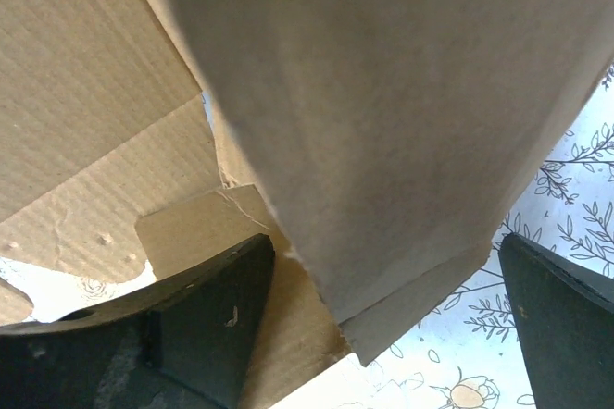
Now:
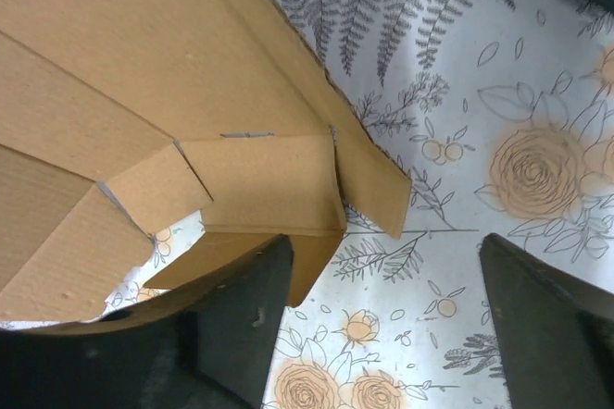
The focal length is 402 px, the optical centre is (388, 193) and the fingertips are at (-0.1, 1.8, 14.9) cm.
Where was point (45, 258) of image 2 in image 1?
[100, 178]
